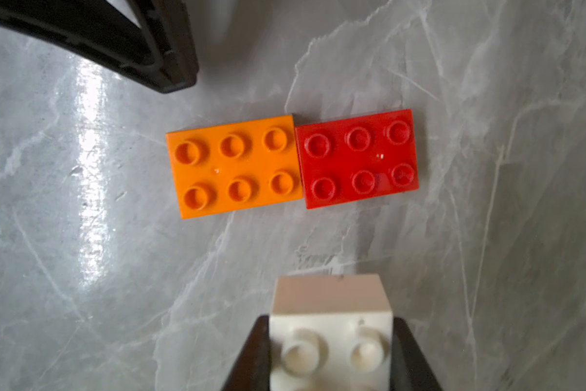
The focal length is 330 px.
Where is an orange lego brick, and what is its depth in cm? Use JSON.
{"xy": [236, 163], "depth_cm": 12.6}
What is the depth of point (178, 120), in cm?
14.0
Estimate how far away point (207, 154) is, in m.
0.124
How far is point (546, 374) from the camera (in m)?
0.182
